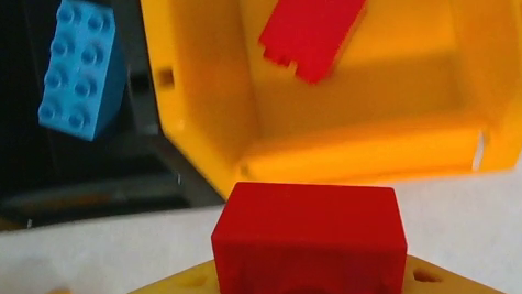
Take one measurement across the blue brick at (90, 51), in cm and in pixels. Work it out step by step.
Real size ≈ 6.5 cm
Edges: (74, 136), (99, 5)
Apparent size = sqrt((99 - 74)^2 + (136 - 5)^2) = 133 px
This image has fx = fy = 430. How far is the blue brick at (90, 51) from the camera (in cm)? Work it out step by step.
Depth = focal length * real size / apparent size = 430 * 6.5 / 133 = 21.0 cm
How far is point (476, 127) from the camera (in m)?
0.16
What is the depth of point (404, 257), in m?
0.07
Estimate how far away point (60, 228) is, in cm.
24.6
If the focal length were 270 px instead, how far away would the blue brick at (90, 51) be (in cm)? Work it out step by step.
Depth = focal length * real size / apparent size = 270 * 6.5 / 133 = 13.2 cm
